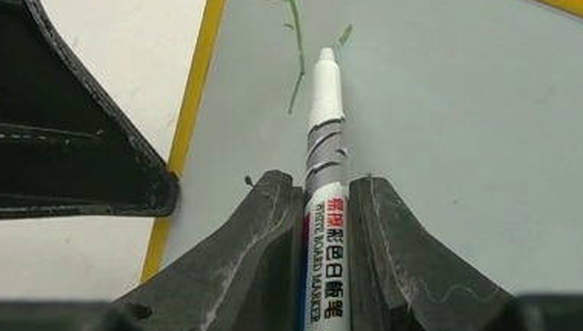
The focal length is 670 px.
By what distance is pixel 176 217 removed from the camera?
241 millimetres

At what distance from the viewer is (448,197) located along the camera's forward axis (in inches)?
7.60

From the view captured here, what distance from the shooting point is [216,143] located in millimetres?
227

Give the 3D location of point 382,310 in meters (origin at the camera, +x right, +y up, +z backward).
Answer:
(0.011, -0.017, -0.080)

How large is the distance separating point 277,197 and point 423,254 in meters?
0.037

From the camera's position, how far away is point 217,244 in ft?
0.332

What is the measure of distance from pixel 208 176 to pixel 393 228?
0.437ft

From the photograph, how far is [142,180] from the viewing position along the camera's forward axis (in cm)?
22.8

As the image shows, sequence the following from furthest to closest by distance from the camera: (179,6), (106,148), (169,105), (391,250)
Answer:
(179,6)
(169,105)
(106,148)
(391,250)

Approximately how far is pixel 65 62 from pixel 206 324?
0.153 m

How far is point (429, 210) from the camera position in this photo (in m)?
0.197

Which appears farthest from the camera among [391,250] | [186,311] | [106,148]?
[106,148]

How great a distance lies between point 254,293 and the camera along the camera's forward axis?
82mm

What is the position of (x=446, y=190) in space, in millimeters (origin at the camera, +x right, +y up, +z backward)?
(45, -7, -193)

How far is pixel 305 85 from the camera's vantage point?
20.8cm

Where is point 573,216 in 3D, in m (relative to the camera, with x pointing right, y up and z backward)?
(0.076, -0.014, -0.177)

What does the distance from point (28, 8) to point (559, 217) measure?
0.525 ft

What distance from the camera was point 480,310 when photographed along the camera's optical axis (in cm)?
7.4

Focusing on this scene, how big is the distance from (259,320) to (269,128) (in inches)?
5.87

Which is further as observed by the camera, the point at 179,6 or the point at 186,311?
the point at 179,6

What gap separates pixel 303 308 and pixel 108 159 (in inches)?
4.82

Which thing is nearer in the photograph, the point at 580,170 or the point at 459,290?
the point at 459,290

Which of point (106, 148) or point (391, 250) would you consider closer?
point (391, 250)
